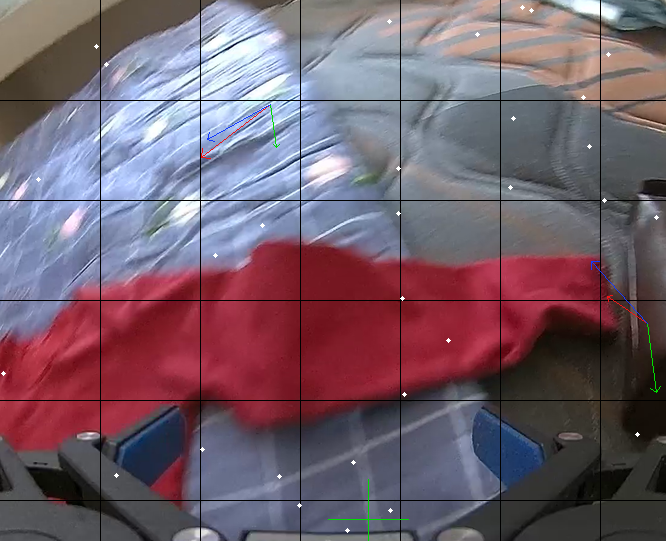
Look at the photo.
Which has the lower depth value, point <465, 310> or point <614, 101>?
point <465, 310>
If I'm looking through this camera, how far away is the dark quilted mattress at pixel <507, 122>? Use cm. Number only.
51.5
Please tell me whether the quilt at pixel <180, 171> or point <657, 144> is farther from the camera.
quilt at pixel <180, 171>
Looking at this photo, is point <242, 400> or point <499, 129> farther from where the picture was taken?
point <499, 129>
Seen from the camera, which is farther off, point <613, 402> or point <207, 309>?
point <207, 309>
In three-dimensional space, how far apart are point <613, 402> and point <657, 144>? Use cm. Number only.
34.8
